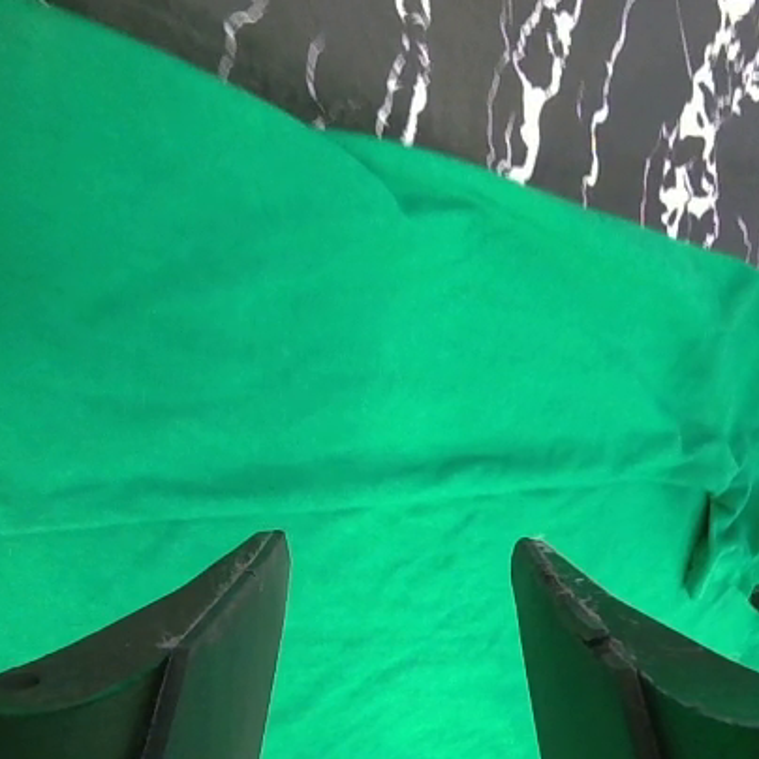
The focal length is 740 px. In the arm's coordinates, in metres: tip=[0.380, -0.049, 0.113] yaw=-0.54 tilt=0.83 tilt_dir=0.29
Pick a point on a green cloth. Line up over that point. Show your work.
Green cloth: pixel (183, 324)
Spot straight below the gripper: (210, 444)
Offset right in the picture ≈ -0.007 m
Offset up in the picture ≈ 0.037 m
Picture right, in the arm's axes = (cos(yaw), sin(yaw)) = (cos(-0.54), sin(-0.54)) = (0.858, -0.514)
Picture up, in the arm's axes = (-sin(yaw), cos(yaw)) = (0.514, 0.858)
Move = offset right · picture right + offset up · picture up = -0.007 · (0.858, -0.514) + 0.037 · (0.514, 0.858) = (0.013, 0.035) m
Goal = tip + move = (0.380, -0.049) + (0.013, 0.035) = (0.393, -0.014) m
Distance to move = √(0.013² + 0.035²) = 0.037 m
Lined up to begin with (within 0.02 m)? 0.037 ≥ 0.02, so no
